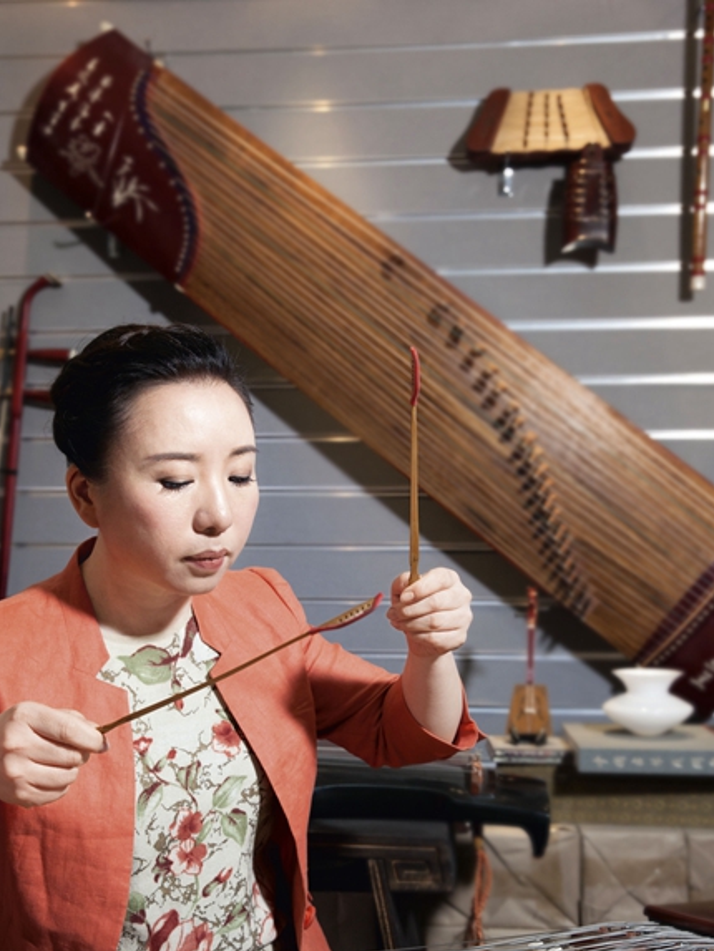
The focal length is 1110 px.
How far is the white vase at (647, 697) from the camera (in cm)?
269.3
